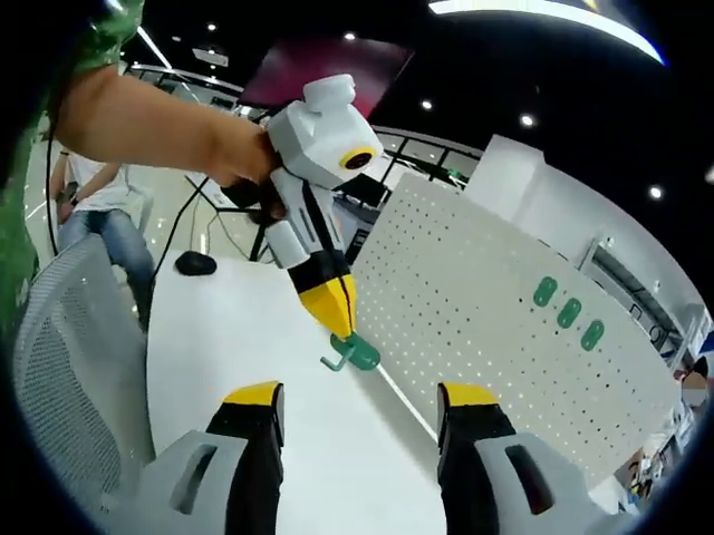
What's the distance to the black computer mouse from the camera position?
15.8 inches.
